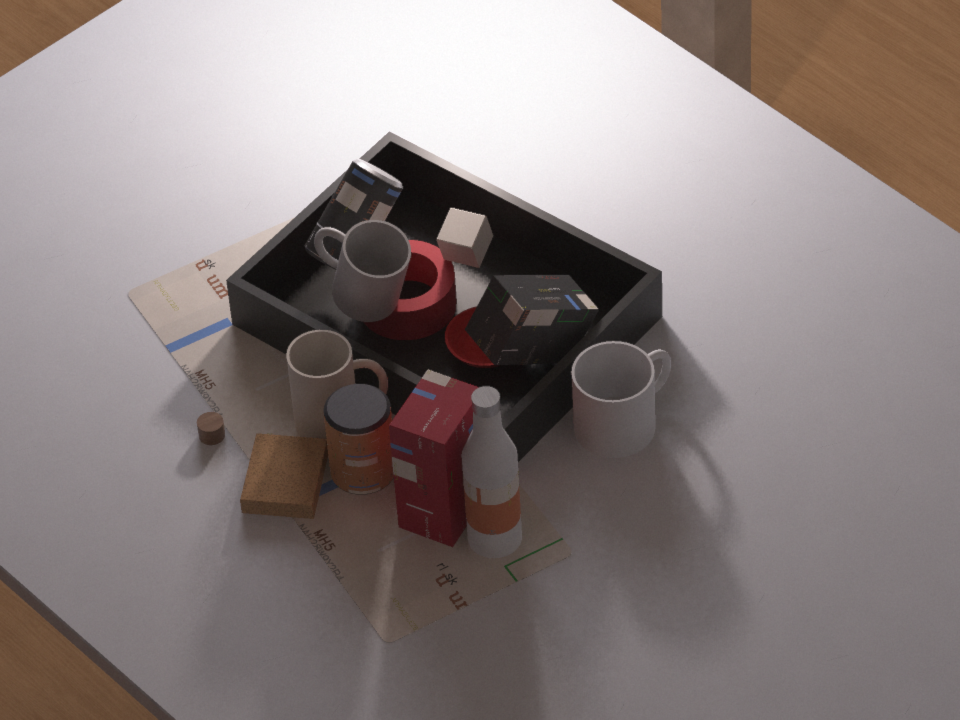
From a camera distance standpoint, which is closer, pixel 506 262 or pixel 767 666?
pixel 767 666

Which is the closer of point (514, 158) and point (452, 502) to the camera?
point (452, 502)

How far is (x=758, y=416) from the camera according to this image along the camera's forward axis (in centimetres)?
435.9

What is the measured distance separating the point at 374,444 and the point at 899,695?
0.638 m

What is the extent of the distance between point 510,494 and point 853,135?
1.822 metres

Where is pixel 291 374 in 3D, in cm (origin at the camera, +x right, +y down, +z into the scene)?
(-21.0, 1.6, 429.5)

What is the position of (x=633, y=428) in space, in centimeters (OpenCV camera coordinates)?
(17.1, 7.6, 429.7)

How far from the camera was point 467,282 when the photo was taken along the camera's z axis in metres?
4.516

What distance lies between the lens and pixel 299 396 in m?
4.310

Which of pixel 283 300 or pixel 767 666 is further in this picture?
pixel 283 300

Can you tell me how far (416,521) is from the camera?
4.245 m

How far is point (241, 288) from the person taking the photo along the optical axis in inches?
174.25

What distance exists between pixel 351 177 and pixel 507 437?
1.493 ft

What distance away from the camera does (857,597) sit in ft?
13.699

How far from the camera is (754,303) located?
447.8cm

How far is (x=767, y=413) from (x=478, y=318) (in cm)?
34.4

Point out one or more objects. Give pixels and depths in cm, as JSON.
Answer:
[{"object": "cylinder", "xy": [211, 428], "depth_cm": 435.3}, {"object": "can", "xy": [355, 204], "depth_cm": 442.7}]

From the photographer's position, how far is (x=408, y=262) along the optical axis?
4349 mm
